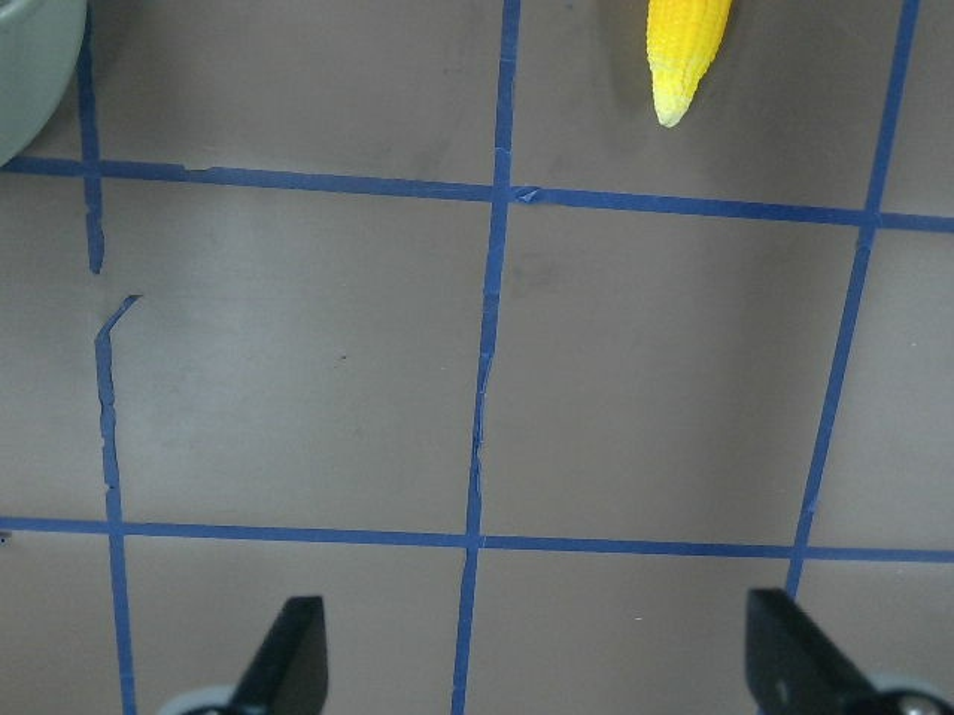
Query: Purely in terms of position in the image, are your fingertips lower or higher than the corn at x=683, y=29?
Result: lower
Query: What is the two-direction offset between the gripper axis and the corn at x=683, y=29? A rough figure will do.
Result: right by 9 cm, then up by 21 cm
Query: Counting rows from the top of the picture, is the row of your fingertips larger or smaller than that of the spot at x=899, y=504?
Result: larger
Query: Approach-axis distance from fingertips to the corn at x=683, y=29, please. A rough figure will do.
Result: 23 cm
